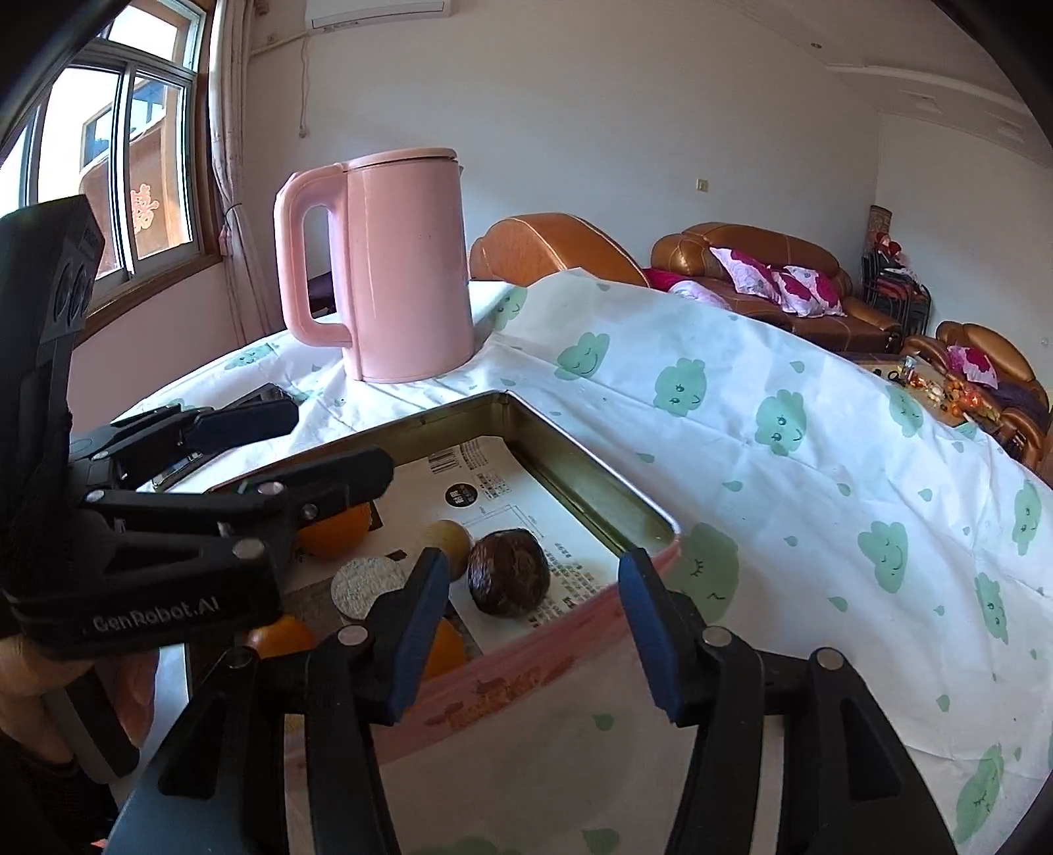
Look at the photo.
Set the gripper width for the dark brown fruit at (510, 574): how wide is it?
[1] 0.035 m
[2] 0.017 m
Answer: [1]
Let me know the depth of the dark brown fruit at (510, 574).
[1] 0.161 m
[2] 0.051 m
[3] 0.286 m
[4] 0.090 m
Answer: [1]
